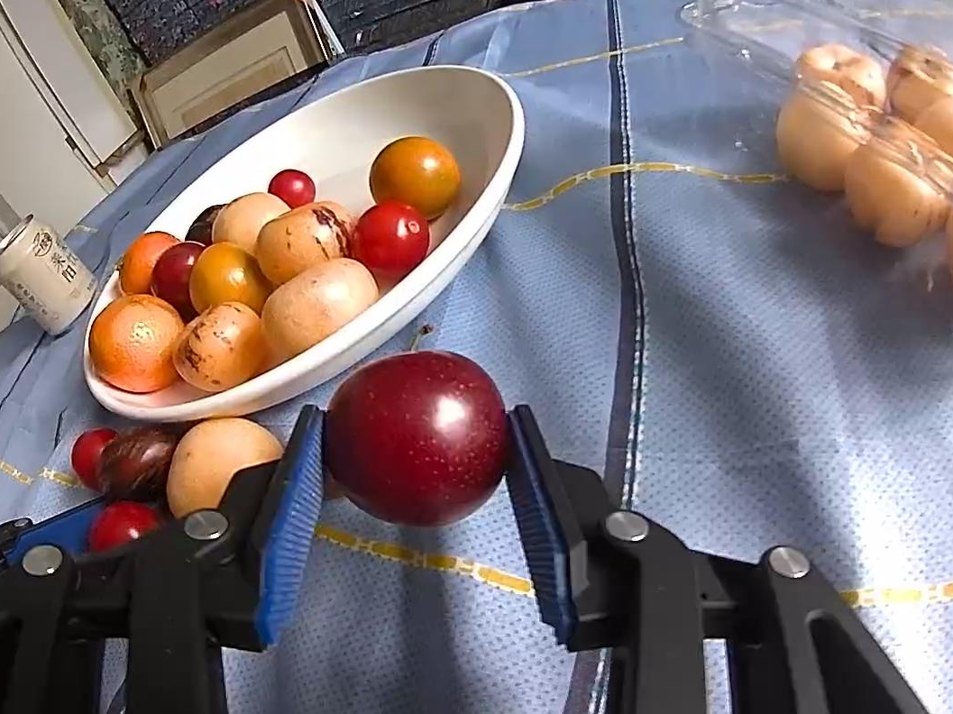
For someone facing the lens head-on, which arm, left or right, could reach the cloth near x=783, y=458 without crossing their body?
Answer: left
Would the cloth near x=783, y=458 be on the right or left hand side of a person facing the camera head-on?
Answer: left
